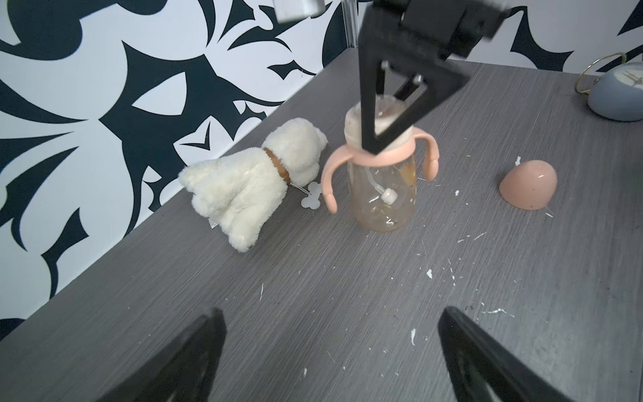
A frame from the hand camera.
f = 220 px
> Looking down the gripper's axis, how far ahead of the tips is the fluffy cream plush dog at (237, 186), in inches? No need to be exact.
10 inches
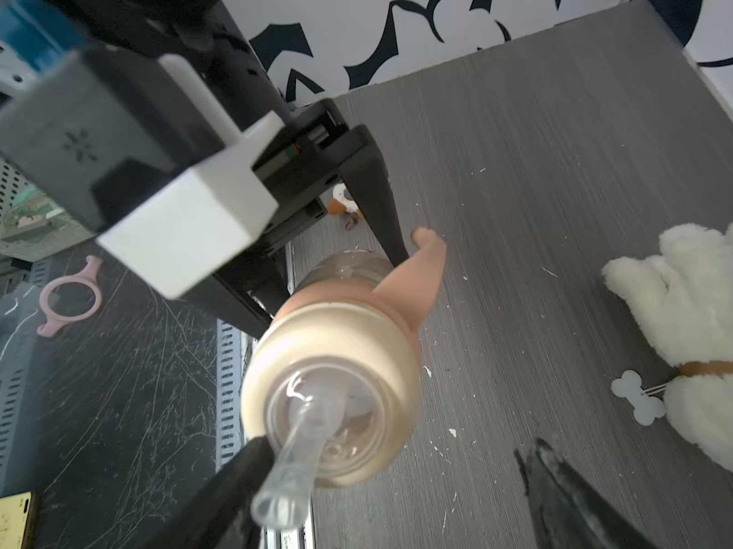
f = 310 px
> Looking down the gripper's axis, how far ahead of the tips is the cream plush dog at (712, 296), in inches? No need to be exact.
8 inches
